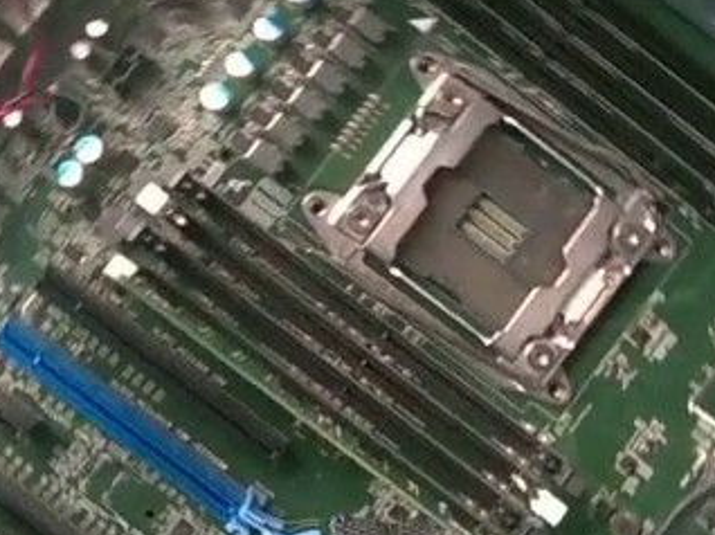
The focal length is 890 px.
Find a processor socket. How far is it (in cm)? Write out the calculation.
Pixel: (509, 237)
Opposite edges: (379, 151), (605, 302)
Size in pixels = √((605 − 379)² + (302 − 151)²) = 272 px
True size ≈ 8.5 cm
Depth = focal length × true size / size in pixels = 890 × 8.5 / 272 = 27.8 cm
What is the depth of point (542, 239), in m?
0.278
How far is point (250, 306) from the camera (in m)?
0.273
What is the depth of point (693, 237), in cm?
28.2
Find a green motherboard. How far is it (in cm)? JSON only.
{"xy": [169, 232], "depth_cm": 27.4}
